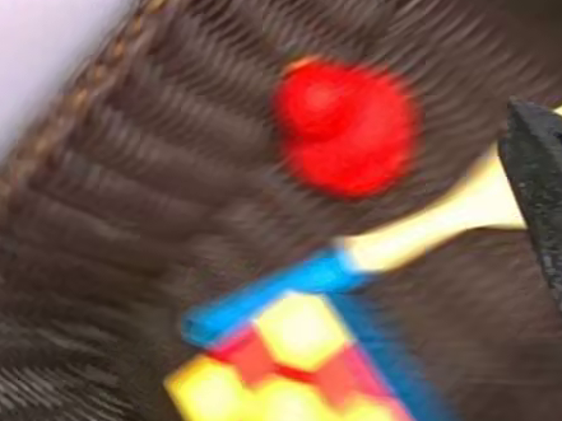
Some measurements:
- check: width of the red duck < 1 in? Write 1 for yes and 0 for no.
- 0
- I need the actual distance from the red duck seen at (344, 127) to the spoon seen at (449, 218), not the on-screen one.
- Roughly 2.0 in
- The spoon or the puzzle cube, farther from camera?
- The spoon
